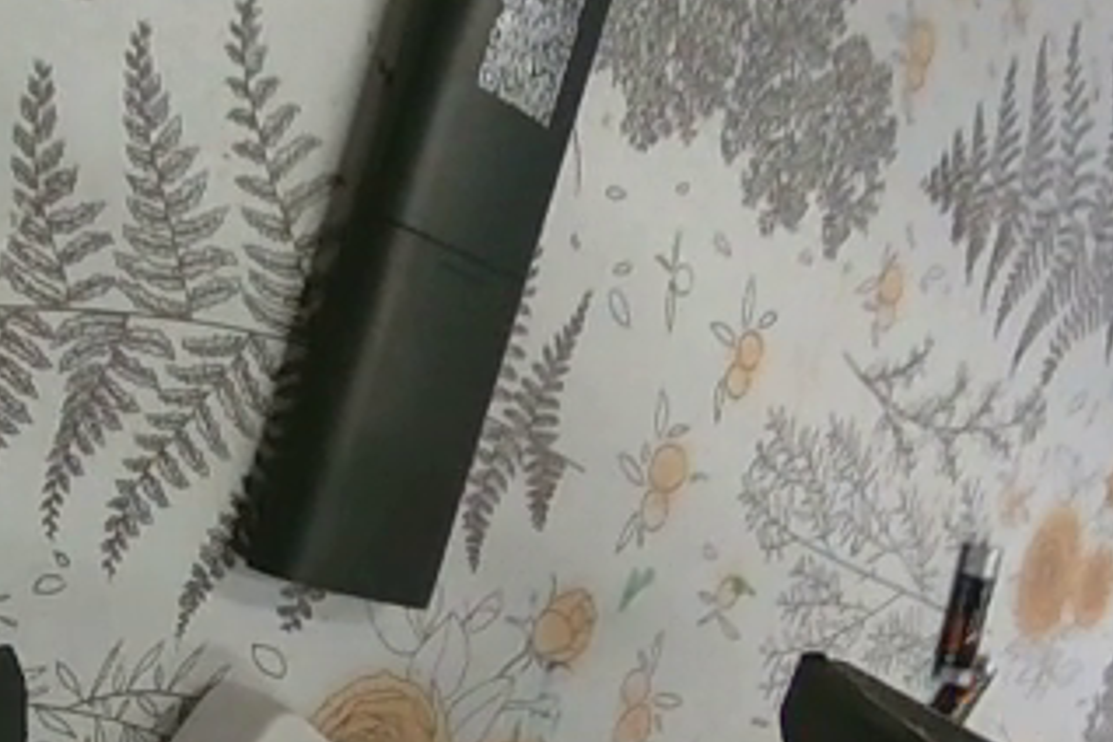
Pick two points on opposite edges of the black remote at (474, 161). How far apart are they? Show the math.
Physical span: about 3.8 cm
Endpoints: (350, 124), (554, 186)
Span in the image = sqrt((554 - 350)^2 + (186 - 124)^2) = 213 px
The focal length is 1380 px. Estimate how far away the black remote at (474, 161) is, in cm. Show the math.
Distance from the camera = focal length * physical span / span in the image = 1380 * 3.8 / 213 = 24.6 cm
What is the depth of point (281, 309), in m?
0.230
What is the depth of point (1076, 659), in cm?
48.1
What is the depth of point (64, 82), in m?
0.197
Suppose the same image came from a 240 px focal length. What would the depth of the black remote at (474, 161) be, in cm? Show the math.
Distance from the camera = focal length * physical span / span in the image = 240 * 3.8 / 213 = 4.3 cm
